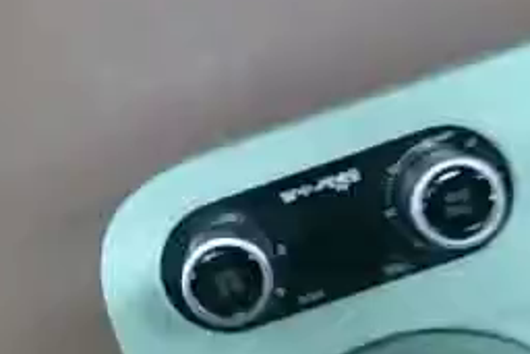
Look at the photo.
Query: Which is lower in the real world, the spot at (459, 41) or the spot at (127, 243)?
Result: spot at (459, 41)
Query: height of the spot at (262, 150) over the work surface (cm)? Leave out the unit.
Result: 5.2
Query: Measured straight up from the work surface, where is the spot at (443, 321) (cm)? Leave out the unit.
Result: 5.3
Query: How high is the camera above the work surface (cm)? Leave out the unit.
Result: 34.6
